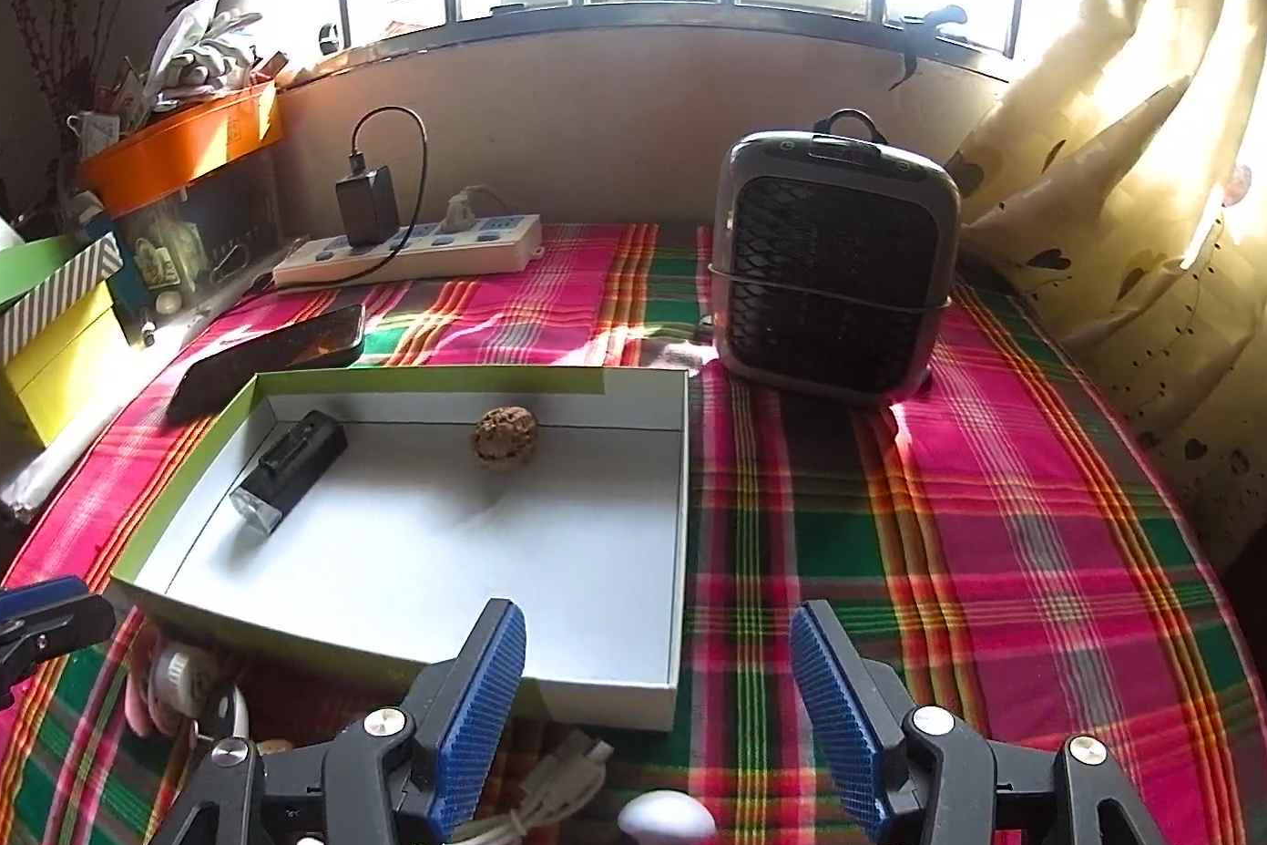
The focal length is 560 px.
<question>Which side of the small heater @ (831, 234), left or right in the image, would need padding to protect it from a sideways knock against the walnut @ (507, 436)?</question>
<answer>left</answer>
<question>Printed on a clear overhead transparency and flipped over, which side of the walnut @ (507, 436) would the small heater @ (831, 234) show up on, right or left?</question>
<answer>left</answer>
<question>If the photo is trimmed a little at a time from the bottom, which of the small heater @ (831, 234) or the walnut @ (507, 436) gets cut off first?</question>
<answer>the walnut</answer>
